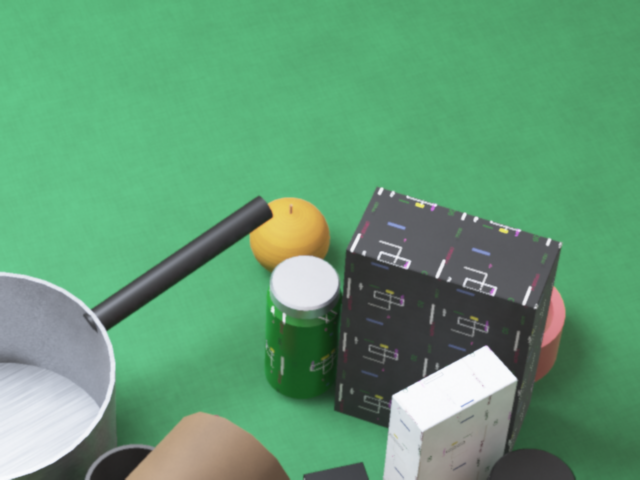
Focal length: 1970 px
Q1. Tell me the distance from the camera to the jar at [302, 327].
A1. 1.56 m.

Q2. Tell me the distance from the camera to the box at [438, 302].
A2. 1.48 m.

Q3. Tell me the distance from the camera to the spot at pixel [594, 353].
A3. 1.68 m.

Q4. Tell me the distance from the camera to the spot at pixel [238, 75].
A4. 1.89 m.

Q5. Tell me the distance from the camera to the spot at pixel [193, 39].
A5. 1.92 m.

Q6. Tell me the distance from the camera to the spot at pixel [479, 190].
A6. 1.80 m.

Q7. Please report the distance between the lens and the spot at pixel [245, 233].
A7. 1.59 m.

